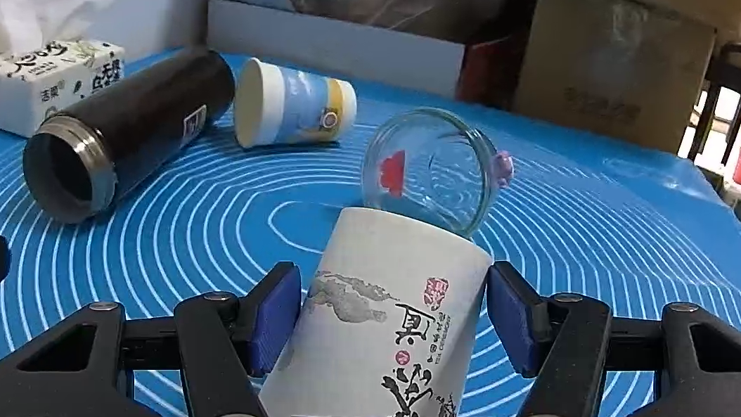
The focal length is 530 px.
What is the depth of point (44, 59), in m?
0.36
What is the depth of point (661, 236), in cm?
38.2
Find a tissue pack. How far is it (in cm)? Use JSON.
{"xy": [13, 90], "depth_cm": 33.1}
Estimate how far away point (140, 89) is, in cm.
31.7
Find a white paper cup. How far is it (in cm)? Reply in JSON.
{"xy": [380, 344], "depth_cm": 11.4}
